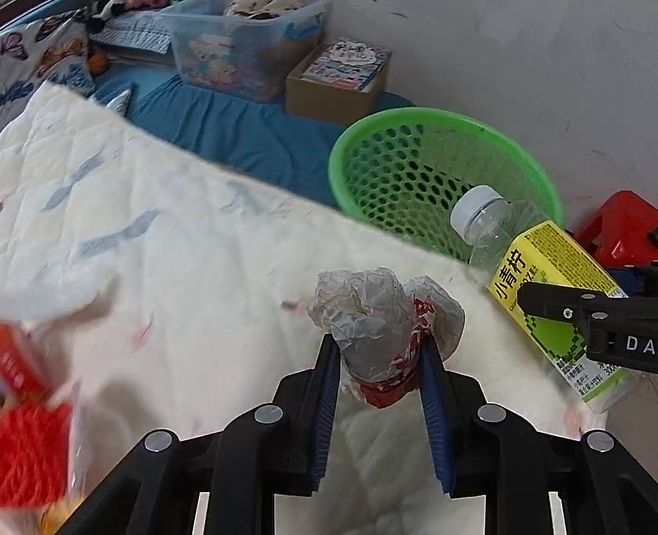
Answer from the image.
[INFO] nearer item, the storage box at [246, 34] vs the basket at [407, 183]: basket
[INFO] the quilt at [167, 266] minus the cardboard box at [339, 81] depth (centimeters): -59.7
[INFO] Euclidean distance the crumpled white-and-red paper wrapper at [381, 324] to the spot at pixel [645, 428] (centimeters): 127.6
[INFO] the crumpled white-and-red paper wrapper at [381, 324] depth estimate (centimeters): 11.1
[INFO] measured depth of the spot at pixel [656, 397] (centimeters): 80.8
